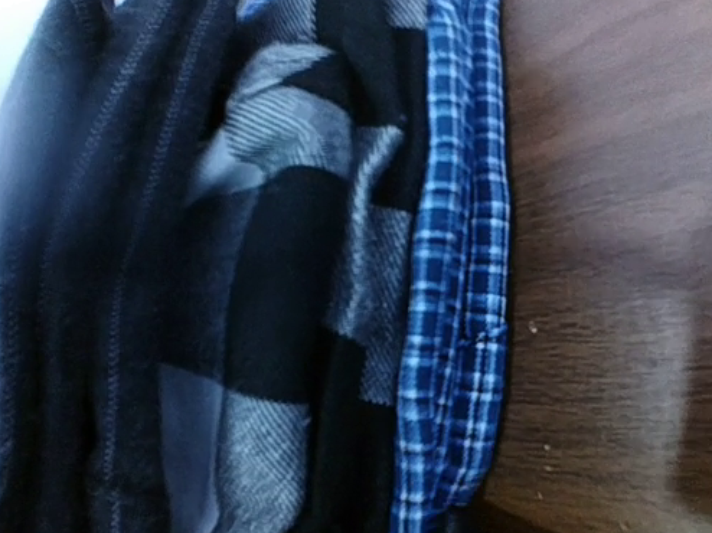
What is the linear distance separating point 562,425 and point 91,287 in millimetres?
83

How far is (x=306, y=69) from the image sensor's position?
8.3cm

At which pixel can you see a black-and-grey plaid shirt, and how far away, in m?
(280, 360), 0.074 m

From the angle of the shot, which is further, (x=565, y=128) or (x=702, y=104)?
(x=565, y=128)

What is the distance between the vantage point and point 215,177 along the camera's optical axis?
84 millimetres

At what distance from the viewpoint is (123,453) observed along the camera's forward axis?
0.065 meters

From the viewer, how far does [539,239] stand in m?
0.091

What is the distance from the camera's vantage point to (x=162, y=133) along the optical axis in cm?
7.6

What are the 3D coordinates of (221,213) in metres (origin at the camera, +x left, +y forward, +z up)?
(0.024, 0.083, 0.009)

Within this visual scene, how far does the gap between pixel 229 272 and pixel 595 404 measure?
0.067m

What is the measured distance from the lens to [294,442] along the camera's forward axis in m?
0.072

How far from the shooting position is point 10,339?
54mm

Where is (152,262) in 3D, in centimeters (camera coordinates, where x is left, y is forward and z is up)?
(3.4, 7.6, 0.1)

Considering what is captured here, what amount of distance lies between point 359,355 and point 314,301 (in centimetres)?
1.2

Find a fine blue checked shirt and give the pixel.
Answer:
(451,288)

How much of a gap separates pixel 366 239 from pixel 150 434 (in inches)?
1.88

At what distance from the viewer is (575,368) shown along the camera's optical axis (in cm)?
8.1
